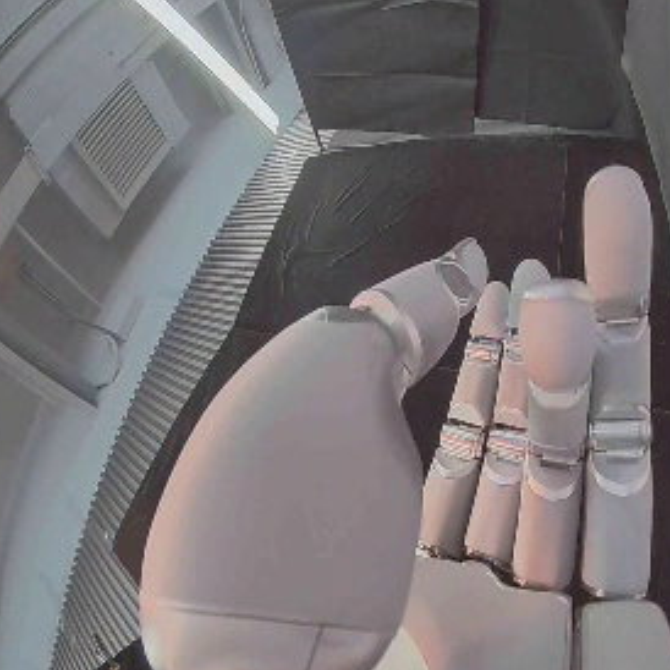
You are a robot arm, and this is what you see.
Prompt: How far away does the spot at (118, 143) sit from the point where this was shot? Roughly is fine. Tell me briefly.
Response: It's roughly 67 inches from the lens.

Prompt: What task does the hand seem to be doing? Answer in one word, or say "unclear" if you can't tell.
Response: Unclear

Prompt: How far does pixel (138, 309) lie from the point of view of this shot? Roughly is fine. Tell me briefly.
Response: 67 inches.

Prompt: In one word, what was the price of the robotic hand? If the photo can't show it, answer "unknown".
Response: Unknown

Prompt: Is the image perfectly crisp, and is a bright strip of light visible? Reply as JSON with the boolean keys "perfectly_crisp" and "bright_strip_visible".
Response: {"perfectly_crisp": false, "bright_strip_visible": true}

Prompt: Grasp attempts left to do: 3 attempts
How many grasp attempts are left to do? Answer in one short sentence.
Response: There are 3 attempts left to do.

